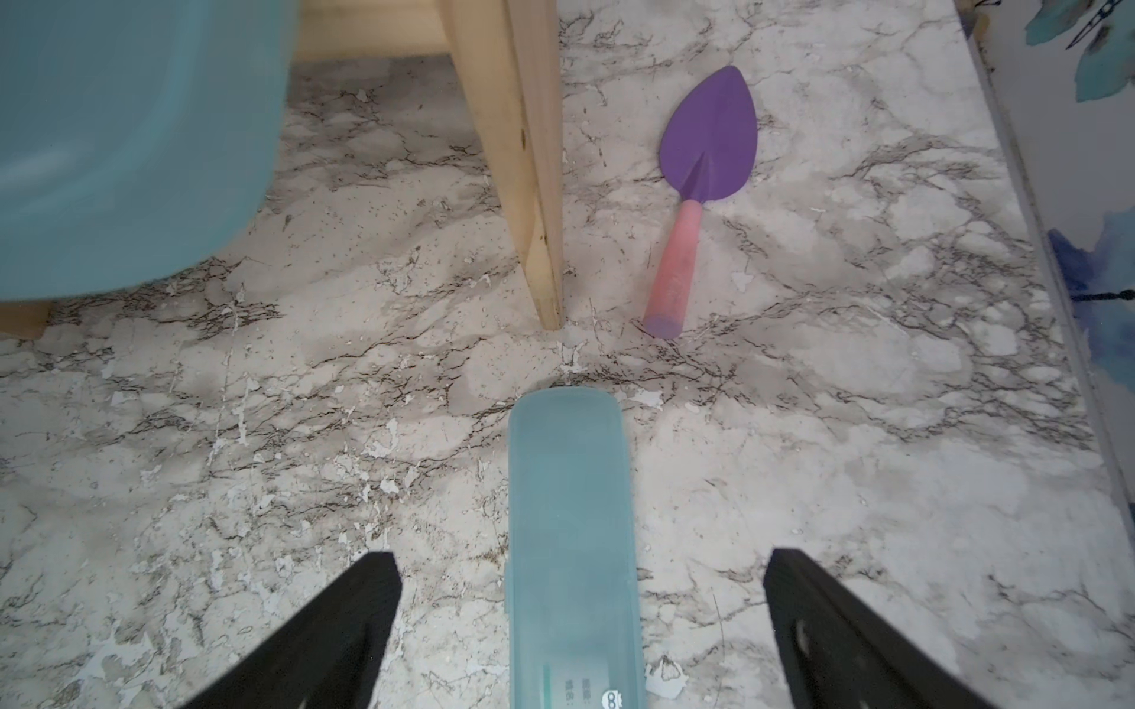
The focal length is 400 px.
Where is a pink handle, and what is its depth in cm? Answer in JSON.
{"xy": [664, 318], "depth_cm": 24.9}
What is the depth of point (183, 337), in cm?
29.0
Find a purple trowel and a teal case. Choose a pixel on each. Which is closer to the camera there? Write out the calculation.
Purple trowel: pixel (707, 153), depth ≈ 31.0 cm
Teal case: pixel (569, 574), depth ≈ 23.8 cm
Comparison: 23.8 < 31.0
Answer: teal case
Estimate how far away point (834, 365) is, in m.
0.274
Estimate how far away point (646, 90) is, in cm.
33.3
